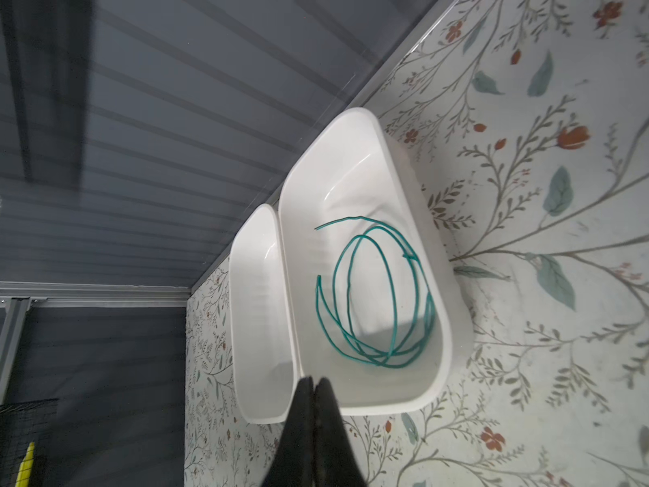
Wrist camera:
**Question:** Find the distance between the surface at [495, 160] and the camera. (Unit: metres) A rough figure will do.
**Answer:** 0.22

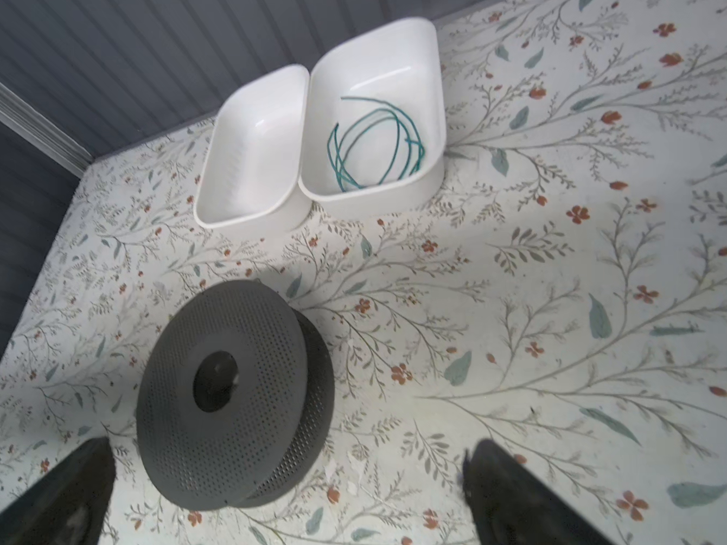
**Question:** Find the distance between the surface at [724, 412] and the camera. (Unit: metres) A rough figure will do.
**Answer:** 0.29

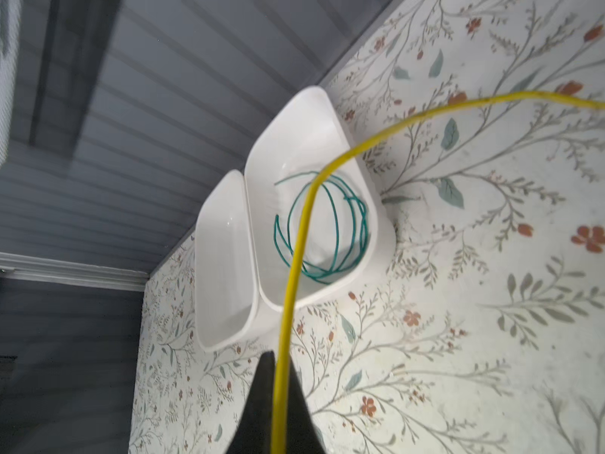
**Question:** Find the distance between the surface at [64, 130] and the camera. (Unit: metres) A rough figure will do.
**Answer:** 0.39

